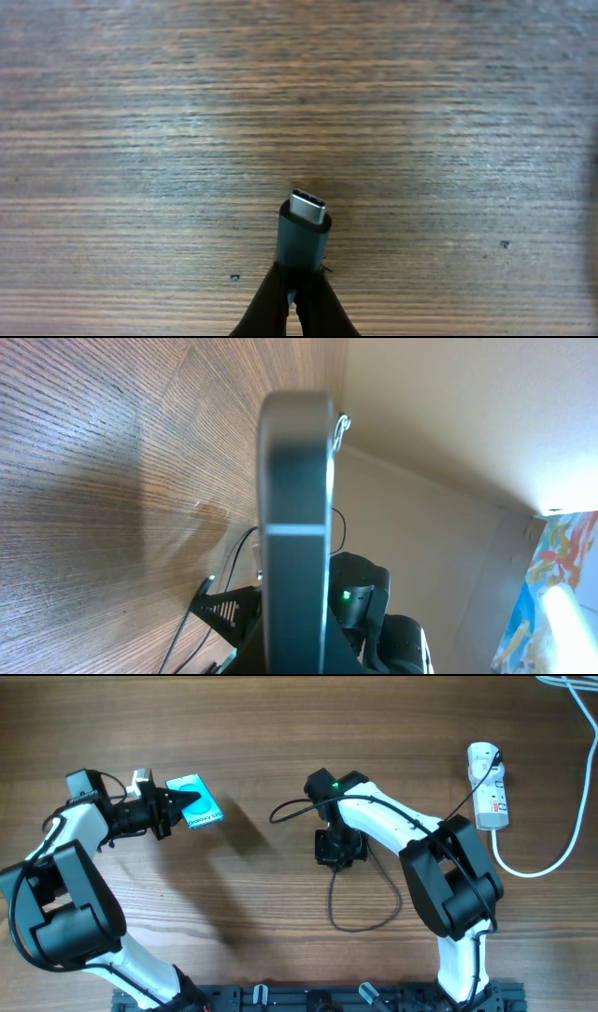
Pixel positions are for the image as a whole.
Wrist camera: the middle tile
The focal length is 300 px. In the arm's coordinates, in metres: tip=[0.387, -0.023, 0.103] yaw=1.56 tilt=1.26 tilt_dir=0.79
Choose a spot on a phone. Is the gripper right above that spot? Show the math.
Phone: at (294, 525)
Spot straight below the gripper: (4, 471)
Error right in the picture ≈ 0.010 m
Error up in the picture ≈ 0.052 m (as if seen from straight overhead; perspective puts the point's pixel below the landing spot)
Picture right, in the arm's axes = (cos(yaw), sin(yaw)) = (cos(1.56), sin(1.56)) = (0.011, 1.000)
Picture up, in the arm's axes = (-sin(yaw), cos(yaw)) = (-1.000, 0.011)
Move = error right × picture right + error up × picture up = 0.010 × (0.011, 1.000) + 0.052 × (-1.000, 0.011) = (-0.052, 0.011) m
New position = tip + move = (0.387, -0.023) + (-0.052, 0.011) = (0.335, -0.012) m
Distance to move = √((-0.052)² + 0.011²) = 0.053 m
Lined up (within 0.02 m)? 0.053 ≥ 0.02, so no
